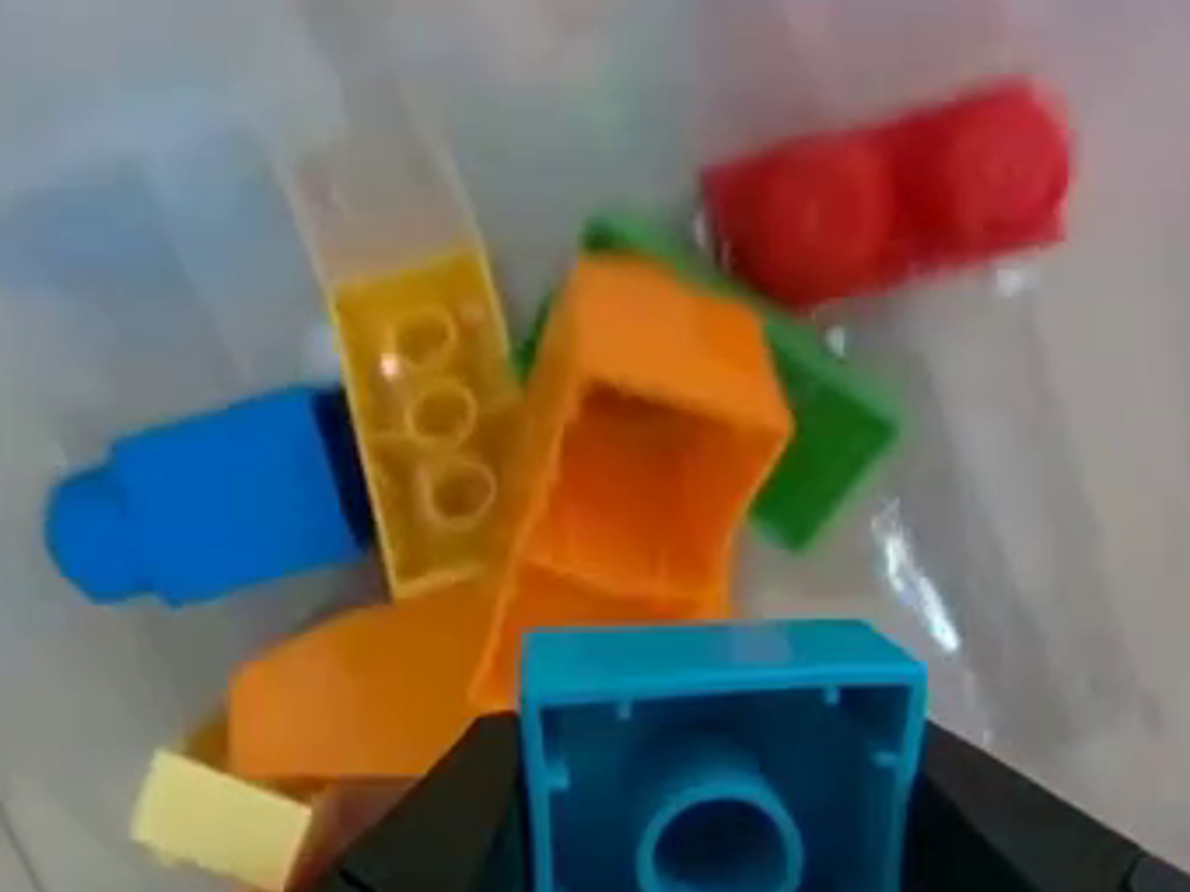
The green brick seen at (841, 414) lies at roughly 0.20 meters from the camera.
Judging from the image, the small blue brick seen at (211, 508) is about 0.06 meters long.
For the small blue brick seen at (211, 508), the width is 0.03 meters.
